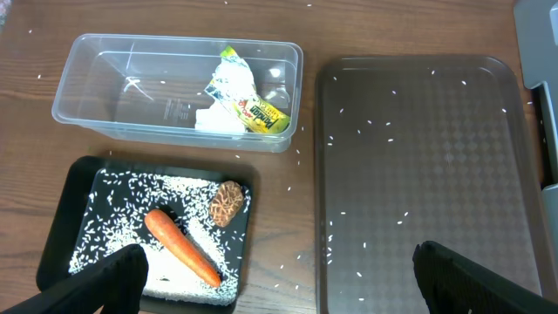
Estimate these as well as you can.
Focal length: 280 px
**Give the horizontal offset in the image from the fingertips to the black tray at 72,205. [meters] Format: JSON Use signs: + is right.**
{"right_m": -0.303}

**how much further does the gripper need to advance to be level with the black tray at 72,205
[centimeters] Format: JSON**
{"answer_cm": 26.3}

